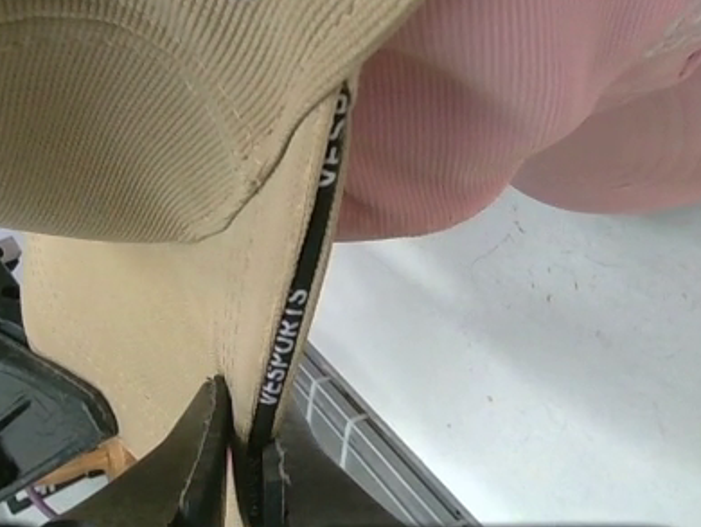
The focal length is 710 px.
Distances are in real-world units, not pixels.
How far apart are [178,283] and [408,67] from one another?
73mm

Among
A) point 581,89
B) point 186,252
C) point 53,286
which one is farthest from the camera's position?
point 53,286

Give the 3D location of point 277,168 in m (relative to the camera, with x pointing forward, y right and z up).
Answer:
(0.099, -0.010, 0.013)

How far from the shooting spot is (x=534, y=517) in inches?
13.01

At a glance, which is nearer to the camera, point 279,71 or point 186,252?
point 279,71

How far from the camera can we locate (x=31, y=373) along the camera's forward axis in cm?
20.8

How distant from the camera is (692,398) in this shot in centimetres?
25.8

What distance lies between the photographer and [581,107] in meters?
0.101

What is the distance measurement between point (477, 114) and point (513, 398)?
9.95 inches

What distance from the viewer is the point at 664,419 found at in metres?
0.269

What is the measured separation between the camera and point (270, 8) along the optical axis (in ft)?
0.263

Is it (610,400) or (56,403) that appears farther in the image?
(610,400)

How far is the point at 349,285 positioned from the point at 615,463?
0.190 metres

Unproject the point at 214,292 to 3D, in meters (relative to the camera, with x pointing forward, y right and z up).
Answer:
(0.131, -0.026, -0.005)

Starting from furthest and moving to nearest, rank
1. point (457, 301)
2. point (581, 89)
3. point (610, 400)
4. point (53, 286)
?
point (457, 301) > point (610, 400) > point (53, 286) > point (581, 89)

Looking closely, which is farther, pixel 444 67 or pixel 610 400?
pixel 610 400

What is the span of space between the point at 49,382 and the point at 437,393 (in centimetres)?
22.2

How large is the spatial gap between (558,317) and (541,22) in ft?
0.758

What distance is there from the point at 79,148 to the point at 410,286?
285 millimetres

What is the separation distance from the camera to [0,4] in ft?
0.283

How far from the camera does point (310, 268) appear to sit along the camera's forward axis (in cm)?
10.0

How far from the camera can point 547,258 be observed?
0.304 m

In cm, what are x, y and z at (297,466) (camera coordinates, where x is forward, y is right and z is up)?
(9.4, -0.7, -2.8)
